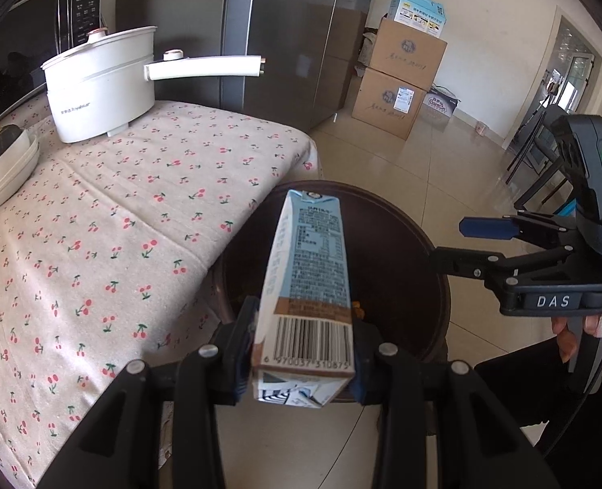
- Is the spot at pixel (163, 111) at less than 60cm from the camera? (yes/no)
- yes
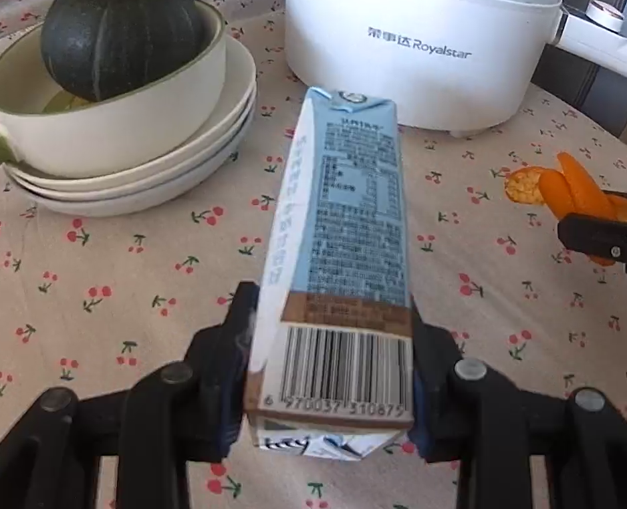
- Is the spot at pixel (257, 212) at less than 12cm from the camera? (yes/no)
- no
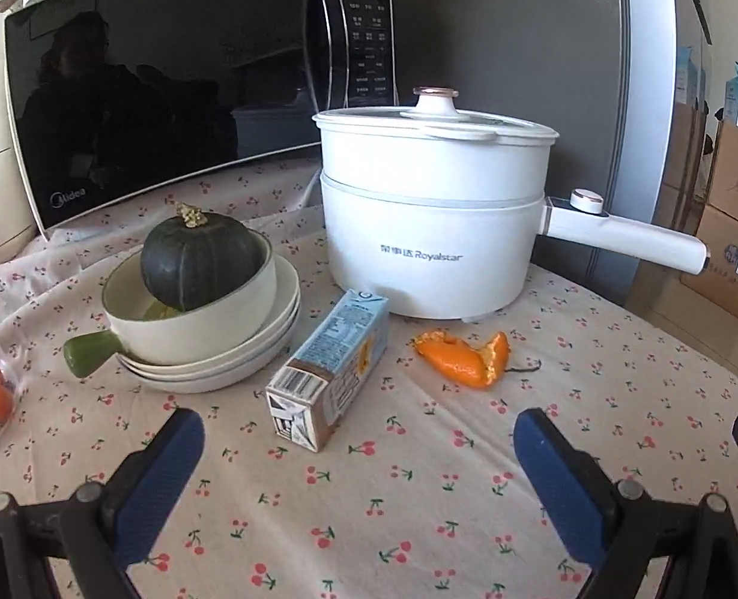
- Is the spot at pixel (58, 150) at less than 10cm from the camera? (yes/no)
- no
